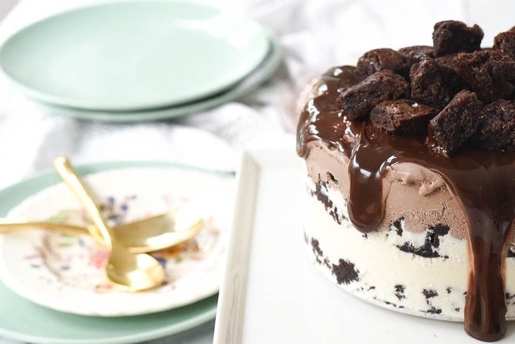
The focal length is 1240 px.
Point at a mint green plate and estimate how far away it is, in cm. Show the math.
Position in the image: (185, 107)
Endpoints: (47, 107), (275, 70)
Apparent span = √((275 - 47)² + (107 - 70)²) = 231 px
Actual span ≈ 22.5 cm
Distance = focal length · actual span / apparent span = 1240 · 22.5 / 231 = 120.8 cm
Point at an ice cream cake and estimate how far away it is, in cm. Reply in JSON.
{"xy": [461, 177], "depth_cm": 69.1}
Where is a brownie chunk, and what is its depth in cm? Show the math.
Position in the image: (371, 93)
Endpoints: (341, 107), (404, 78)
Apparent span = √((404 - 341)² + (107 - 78)²) = 69 px
Actual span ≈ 4.1 cm
Distance = focal length · actual span / apparent span = 1240 · 4.1 / 69 = 73.7 cm
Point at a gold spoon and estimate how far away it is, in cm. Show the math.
Position in the image: (120, 256)
Endpoints: (55, 160), (149, 289)
Apparent span = √((149 - 55)² + (289 - 160)²) = 160 px
Actual span ≈ 12.0 cm
Distance = focal length · actual span / apparent span = 1240 · 12.0 / 160 = 93.0 cm
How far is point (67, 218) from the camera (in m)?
0.99
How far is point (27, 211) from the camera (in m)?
0.98
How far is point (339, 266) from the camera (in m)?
0.77
